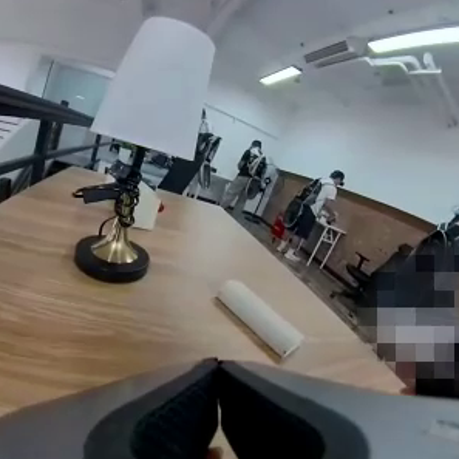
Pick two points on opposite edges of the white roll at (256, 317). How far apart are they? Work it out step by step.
Real size ≈ 16.6 cm
Edges: (220, 286), (294, 349)
Apparent size = √((294 − 220)² + (349 − 286)²) = 97 px
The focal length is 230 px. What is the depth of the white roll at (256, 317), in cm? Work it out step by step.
Distance = focal length × real size ÷ apparent size = 230 × 16.6 ÷ 97 = 39.4 cm
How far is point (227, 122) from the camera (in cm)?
500.2
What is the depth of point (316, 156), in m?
4.276
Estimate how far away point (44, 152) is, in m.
0.860
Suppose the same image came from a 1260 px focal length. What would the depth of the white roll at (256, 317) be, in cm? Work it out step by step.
Distance = focal length × real size ÷ apparent size = 1260 × 16.6 ÷ 97 = 215.6 cm
